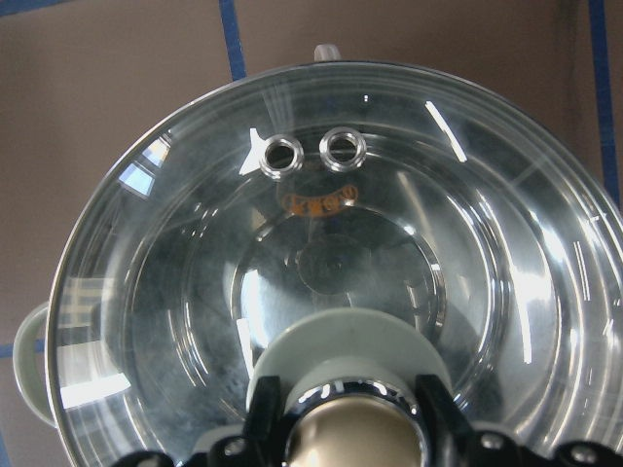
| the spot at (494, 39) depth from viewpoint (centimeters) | 30 |
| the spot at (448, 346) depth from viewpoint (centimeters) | 24 |
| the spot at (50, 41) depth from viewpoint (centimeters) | 30 |
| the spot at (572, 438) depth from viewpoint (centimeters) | 19 |
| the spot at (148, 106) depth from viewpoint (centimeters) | 31 |
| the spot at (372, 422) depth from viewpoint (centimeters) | 12 |
